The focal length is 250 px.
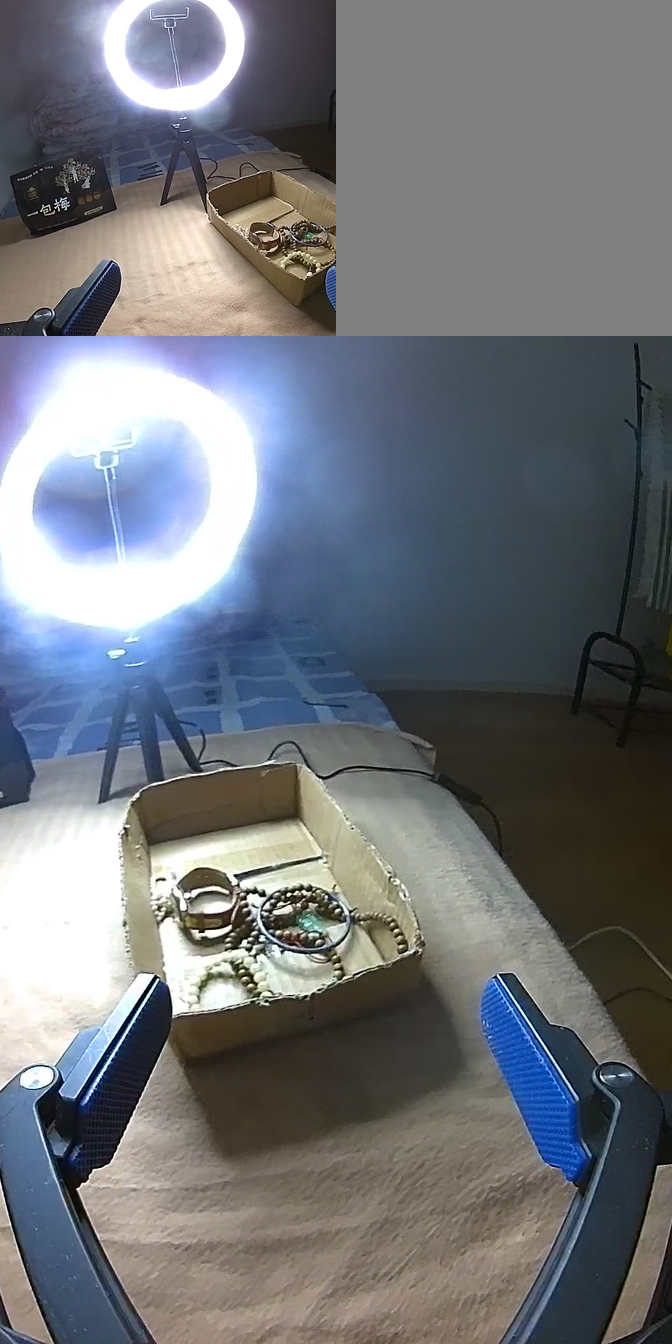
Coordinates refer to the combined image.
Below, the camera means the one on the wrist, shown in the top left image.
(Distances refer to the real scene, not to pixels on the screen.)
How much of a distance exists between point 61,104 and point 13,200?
0.524m

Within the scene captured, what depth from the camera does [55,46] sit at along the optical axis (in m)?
1.117

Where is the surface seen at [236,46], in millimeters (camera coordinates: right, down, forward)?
(118, -234, 423)

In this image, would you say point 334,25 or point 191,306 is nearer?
point 191,306

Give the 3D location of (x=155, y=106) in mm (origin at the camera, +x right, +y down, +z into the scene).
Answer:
(-27, -119, 473)

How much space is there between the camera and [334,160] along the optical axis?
1.282m

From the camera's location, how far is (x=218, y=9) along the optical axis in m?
0.389

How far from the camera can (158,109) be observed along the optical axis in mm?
476

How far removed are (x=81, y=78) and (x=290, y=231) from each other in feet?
3.778

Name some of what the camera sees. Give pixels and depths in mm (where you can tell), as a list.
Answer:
- lit ring light [175, 45]
- black printed bag [63, 196]: 536 mm
- black tripod [185, 134]: 506 mm
- tan blanket [204, 322]: 279 mm

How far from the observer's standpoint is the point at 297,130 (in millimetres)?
1817

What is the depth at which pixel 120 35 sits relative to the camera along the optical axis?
0.411 metres

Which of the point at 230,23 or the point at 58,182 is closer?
the point at 230,23

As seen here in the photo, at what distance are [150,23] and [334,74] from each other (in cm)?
190.9

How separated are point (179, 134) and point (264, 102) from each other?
1.480m

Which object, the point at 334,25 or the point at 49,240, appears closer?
the point at 49,240

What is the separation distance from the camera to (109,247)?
1.503 ft

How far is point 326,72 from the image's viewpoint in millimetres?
1623
